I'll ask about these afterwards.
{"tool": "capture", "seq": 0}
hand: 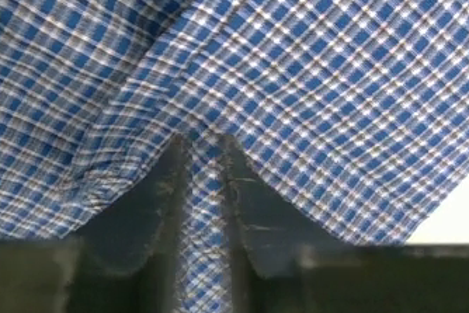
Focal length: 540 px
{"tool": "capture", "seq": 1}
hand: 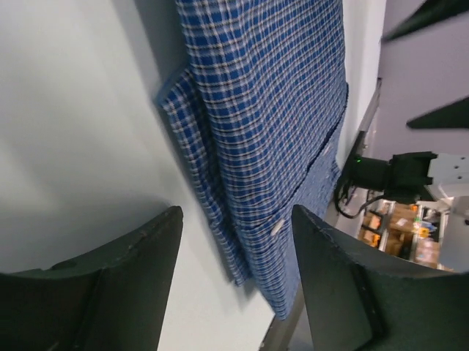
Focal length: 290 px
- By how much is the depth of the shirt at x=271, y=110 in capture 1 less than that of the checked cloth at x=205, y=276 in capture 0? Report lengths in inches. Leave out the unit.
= 1.7
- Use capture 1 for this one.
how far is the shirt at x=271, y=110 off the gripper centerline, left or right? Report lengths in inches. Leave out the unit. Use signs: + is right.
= +0.8
